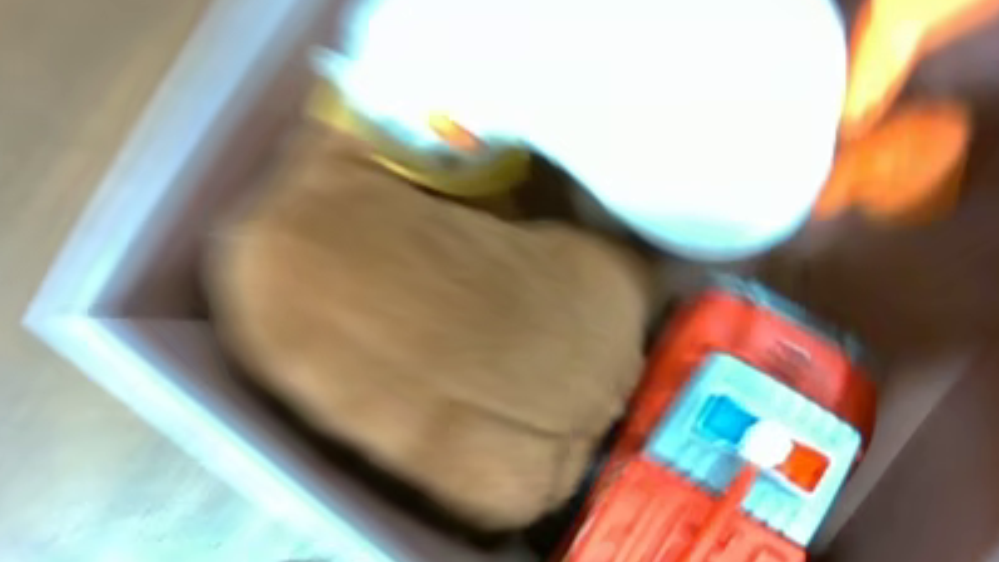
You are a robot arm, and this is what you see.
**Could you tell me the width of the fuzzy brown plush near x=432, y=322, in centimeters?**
6.6 centimeters.

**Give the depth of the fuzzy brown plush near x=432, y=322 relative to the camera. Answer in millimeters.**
190 millimeters.

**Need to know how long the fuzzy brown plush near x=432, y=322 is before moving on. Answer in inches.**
4.1 inches.

